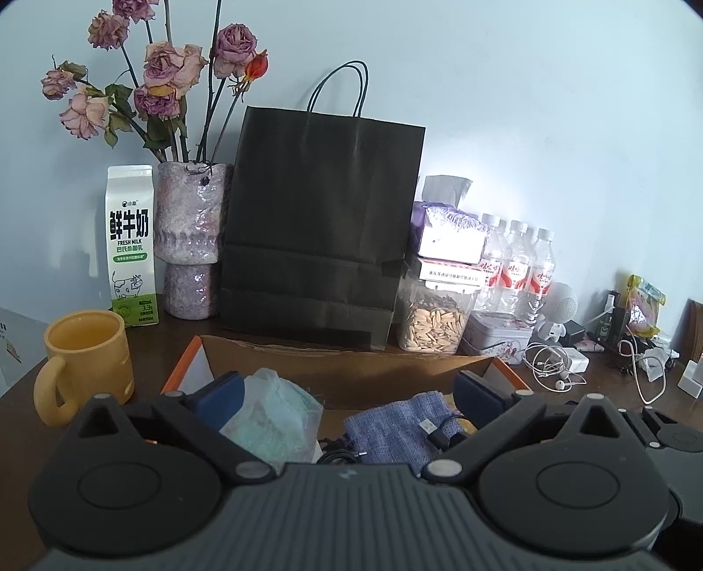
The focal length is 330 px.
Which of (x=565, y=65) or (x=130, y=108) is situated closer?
(x=130, y=108)

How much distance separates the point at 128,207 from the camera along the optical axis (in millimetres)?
358

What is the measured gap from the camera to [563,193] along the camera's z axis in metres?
0.539

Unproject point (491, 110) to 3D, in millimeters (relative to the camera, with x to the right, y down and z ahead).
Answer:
(255, -330, 485)

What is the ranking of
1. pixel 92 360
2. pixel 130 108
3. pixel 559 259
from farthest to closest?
1. pixel 559 259
2. pixel 130 108
3. pixel 92 360

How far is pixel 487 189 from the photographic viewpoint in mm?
534

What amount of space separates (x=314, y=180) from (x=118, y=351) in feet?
1.052

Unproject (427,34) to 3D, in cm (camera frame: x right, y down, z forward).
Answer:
(13.7, -45.7, 43.5)

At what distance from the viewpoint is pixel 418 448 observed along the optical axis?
0.728ft

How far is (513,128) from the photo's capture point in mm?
497

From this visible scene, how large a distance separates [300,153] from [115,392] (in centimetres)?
37.0

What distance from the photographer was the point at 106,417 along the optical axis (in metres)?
0.071

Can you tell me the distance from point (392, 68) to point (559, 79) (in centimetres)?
36.0

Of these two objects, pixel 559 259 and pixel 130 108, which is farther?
pixel 559 259

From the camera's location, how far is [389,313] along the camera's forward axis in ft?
1.550

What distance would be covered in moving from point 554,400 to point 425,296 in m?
0.255

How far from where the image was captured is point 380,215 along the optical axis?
0.434 metres

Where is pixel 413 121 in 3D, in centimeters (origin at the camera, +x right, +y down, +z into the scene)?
(10.8, -28.8, 49.1)

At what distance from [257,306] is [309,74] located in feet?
1.270

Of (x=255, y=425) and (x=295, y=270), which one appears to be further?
(x=295, y=270)

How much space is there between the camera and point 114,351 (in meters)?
0.248

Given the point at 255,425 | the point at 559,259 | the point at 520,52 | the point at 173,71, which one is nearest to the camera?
the point at 255,425

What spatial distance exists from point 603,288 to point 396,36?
2.305 feet
